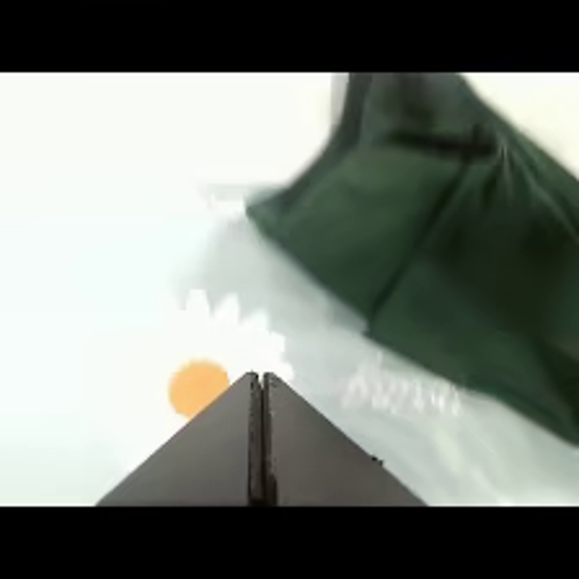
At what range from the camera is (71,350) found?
1.141 feet

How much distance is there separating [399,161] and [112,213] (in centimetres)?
19.3

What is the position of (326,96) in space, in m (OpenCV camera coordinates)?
(0.037, -0.132, 0.403)

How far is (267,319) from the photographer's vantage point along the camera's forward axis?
1.268 ft

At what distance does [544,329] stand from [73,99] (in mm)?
354

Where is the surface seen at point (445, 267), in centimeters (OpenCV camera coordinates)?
(12.1, -2.2, 42.8)

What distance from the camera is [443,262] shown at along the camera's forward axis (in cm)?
42.7

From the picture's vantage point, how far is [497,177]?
0.44 m

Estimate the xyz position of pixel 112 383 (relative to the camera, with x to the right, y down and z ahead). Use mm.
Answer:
(-90, 48, 355)

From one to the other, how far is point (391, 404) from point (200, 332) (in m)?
0.14

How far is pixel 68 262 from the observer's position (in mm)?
349

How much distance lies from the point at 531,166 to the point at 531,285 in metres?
0.09

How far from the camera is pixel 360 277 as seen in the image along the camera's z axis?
0.41 meters

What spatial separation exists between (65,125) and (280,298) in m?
0.16

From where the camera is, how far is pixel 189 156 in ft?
1.22

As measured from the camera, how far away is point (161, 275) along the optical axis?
0.36m

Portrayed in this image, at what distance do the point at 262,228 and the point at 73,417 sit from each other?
0.16m

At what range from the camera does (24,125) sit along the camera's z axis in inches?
13.48
